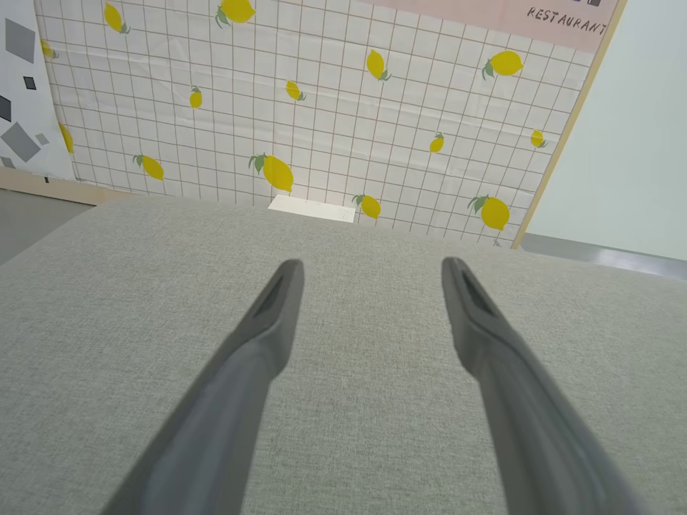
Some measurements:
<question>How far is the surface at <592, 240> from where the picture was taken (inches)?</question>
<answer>It's 42.7 in away.</answer>
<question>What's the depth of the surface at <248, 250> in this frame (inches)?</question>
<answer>Somewhere near 13.7 in.</answer>
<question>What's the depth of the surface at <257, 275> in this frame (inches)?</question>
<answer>Approximately 12.5 in.</answer>
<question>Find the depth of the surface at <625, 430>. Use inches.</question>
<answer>Roughly 8.8 in.</answer>
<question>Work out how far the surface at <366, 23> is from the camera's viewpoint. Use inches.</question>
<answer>Somewhere near 27.6 in.</answer>
